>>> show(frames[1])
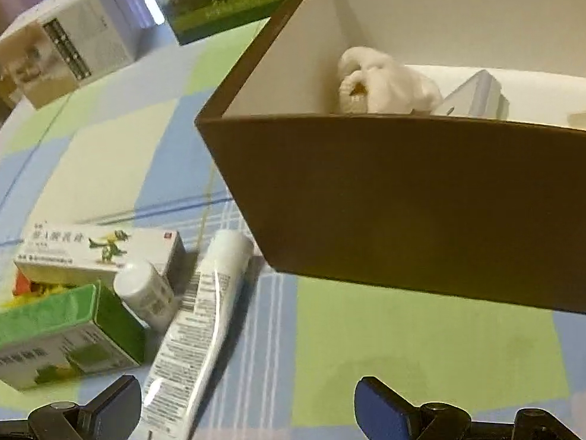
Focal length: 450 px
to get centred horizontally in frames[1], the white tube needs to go right.
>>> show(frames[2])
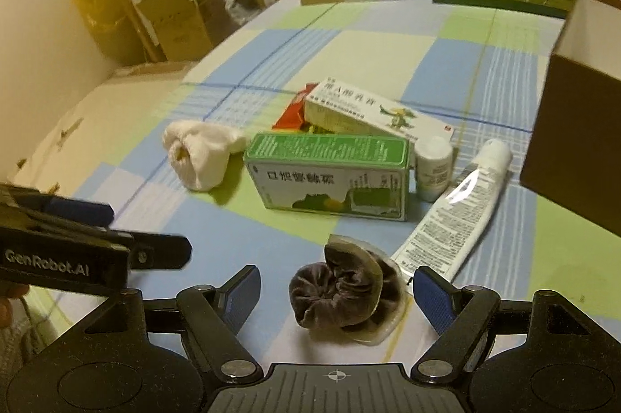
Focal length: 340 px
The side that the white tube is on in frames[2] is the right.
